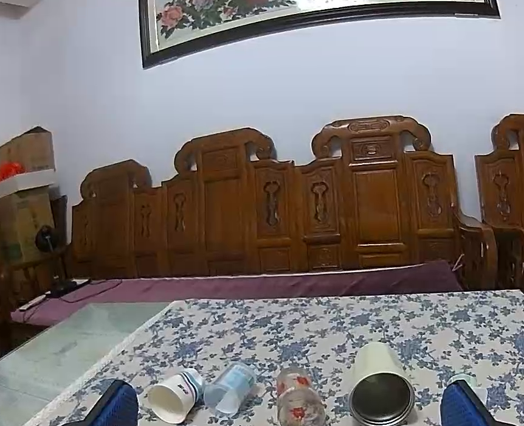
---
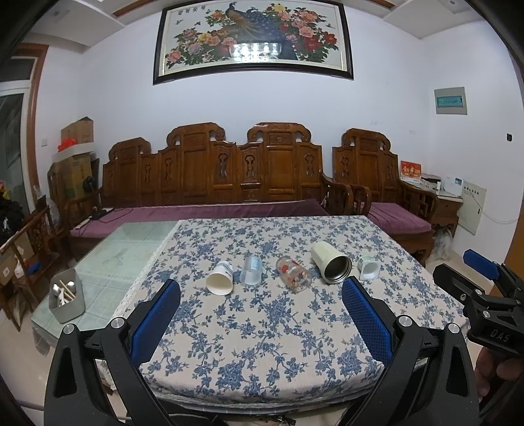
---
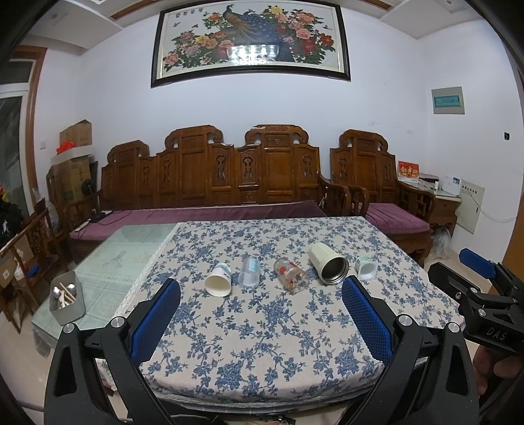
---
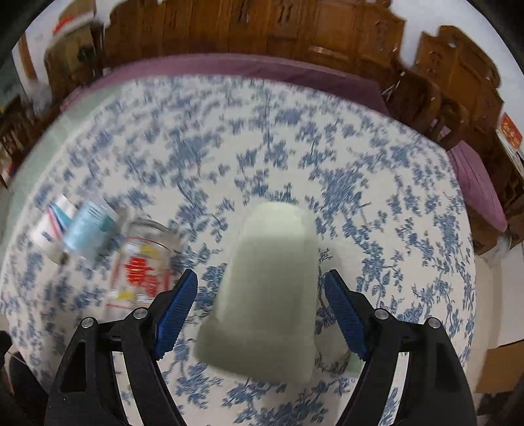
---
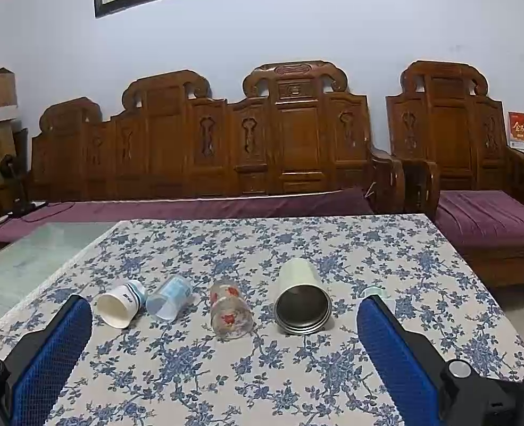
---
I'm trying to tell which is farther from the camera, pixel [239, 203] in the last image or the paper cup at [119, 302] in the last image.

pixel [239, 203] in the last image

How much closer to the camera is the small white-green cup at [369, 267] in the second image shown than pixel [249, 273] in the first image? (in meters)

1.19 meters

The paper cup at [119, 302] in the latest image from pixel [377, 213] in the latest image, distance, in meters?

1.03 meters

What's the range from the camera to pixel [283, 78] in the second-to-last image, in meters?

0.65 meters

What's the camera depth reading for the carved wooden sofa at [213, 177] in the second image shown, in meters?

1.59 meters

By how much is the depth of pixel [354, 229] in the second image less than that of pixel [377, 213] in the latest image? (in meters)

0.39 meters

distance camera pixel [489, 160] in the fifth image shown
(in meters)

1.40 meters

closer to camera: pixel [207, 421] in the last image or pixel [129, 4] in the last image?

pixel [207, 421] in the last image

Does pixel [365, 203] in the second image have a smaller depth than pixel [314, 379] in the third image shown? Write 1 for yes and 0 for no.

0

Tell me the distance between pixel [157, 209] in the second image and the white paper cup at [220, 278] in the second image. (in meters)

1.29 meters

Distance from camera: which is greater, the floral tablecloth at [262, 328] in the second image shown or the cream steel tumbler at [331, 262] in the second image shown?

the cream steel tumbler

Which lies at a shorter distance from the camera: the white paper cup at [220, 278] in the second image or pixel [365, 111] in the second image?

the white paper cup at [220, 278] in the second image

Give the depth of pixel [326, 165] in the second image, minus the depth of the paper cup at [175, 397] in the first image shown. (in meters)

1.14 meters

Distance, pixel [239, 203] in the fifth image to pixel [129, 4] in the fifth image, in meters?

1.33 meters

